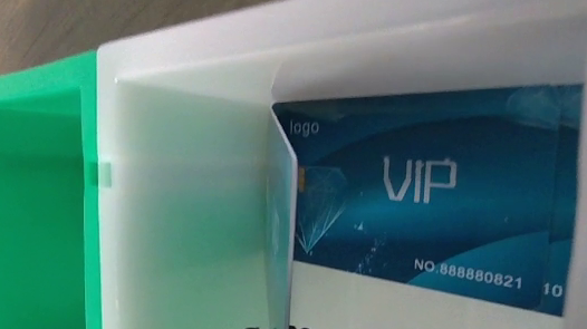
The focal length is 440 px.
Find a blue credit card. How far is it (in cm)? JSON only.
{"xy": [440, 191], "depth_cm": 11.6}
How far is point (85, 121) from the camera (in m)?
0.13
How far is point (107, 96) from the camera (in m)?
0.12
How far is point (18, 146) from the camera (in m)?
0.21
